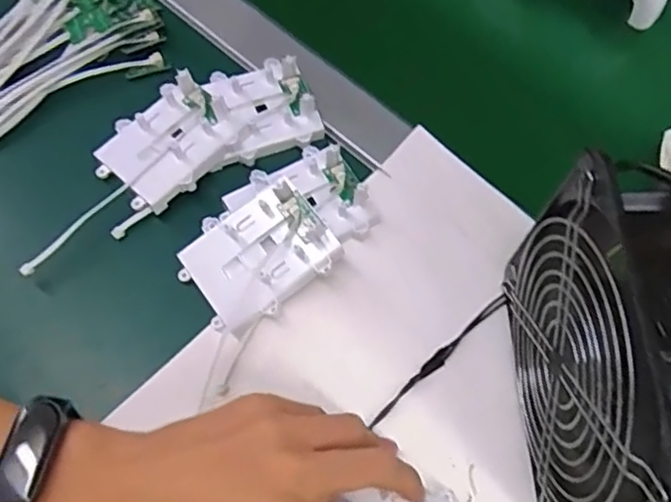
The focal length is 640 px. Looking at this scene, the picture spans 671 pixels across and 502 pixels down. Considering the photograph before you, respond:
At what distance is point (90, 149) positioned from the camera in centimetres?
40.7

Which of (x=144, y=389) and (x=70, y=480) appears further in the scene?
(x=144, y=389)

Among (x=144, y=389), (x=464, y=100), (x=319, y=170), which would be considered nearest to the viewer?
(x=144, y=389)

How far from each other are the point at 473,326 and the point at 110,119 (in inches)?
10.42

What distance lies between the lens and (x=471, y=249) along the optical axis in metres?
0.401

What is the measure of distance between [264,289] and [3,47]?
25.3 centimetres

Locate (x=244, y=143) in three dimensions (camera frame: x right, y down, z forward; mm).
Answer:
(-58, -70, 412)

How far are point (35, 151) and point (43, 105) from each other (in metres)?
0.033

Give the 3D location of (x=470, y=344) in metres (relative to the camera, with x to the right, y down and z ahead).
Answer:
(0.080, 0.055, 0.379)

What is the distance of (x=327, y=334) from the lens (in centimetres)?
37.0

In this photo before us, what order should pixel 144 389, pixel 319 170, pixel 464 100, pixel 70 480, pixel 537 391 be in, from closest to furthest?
pixel 70 480, pixel 537 391, pixel 144 389, pixel 319 170, pixel 464 100

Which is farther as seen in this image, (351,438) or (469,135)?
(469,135)

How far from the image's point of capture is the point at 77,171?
402mm

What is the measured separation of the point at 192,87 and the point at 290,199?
106mm

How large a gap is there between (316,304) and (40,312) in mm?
167

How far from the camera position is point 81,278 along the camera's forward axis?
1.280ft

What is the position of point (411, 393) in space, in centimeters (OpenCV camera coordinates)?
(4.3, 8.1, 36.2)

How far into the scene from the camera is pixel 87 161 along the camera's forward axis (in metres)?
0.403

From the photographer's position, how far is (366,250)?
0.399 metres

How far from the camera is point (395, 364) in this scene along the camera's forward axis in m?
0.368

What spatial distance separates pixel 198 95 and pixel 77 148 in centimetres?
8.4

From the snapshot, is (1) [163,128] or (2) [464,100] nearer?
(1) [163,128]

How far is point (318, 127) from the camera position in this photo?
42.3 cm
